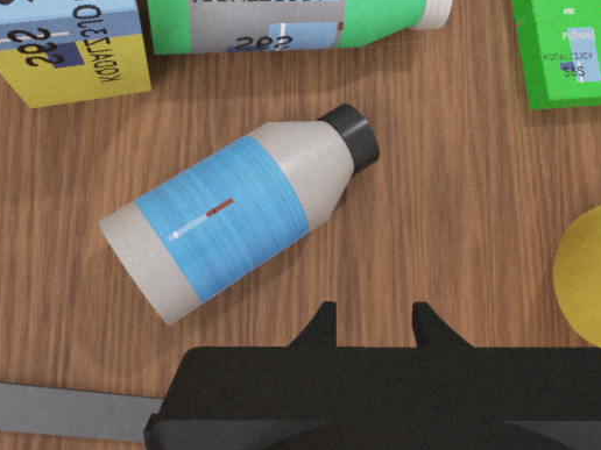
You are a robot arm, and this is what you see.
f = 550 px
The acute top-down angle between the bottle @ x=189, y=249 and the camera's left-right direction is 34°.
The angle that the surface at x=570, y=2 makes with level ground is 0°.
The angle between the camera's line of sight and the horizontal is 77°.
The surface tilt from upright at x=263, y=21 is 39°.
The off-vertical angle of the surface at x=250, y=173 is 73°.
